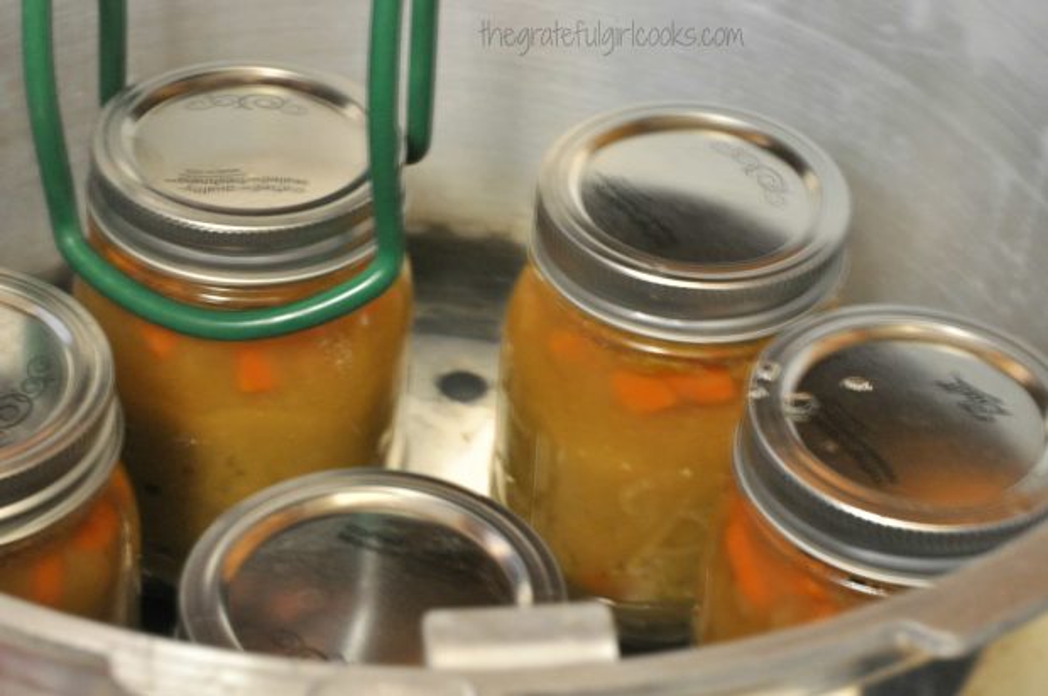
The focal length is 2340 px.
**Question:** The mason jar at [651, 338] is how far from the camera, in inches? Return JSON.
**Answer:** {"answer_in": 20.3}

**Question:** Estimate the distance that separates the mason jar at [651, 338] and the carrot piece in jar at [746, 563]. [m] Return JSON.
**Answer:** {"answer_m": 0.060}

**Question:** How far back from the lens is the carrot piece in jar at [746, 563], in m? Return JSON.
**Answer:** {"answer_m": 0.483}

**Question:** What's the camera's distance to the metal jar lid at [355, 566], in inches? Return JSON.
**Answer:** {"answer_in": 18.8}

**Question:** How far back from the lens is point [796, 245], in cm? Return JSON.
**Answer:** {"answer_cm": 52.9}

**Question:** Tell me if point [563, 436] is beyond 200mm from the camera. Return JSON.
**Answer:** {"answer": true}

